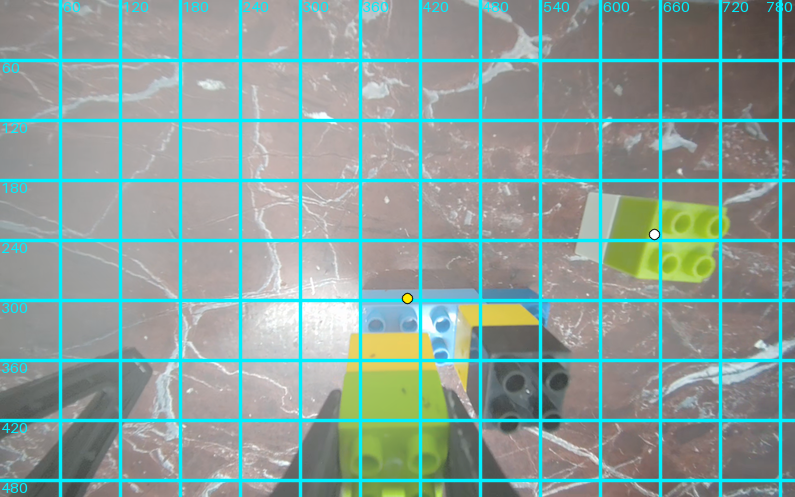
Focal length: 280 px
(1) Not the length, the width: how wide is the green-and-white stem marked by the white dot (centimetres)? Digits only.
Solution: 3.2
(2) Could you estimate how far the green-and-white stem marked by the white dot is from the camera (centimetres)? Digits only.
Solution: 11.6
